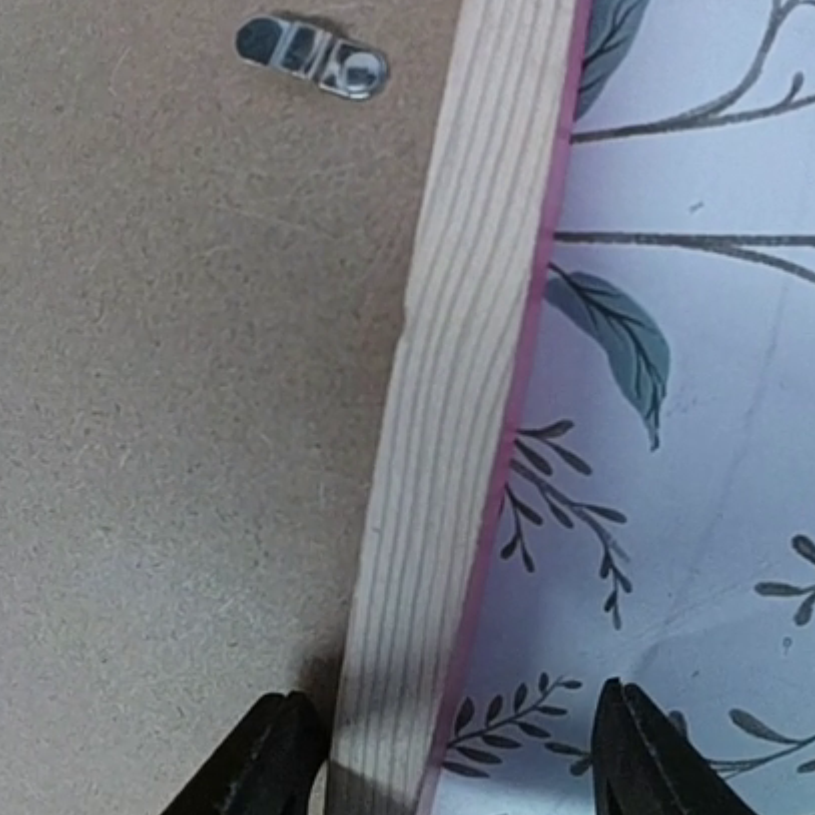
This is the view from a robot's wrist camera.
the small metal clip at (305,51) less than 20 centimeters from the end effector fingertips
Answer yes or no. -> yes
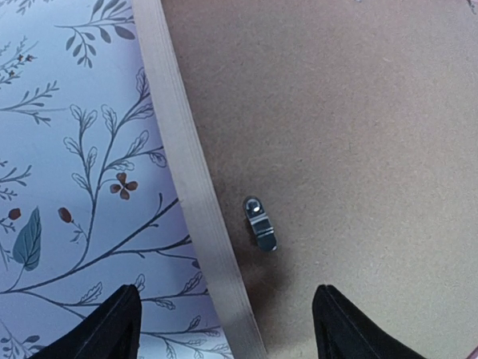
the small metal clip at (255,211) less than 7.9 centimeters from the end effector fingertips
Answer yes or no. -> yes
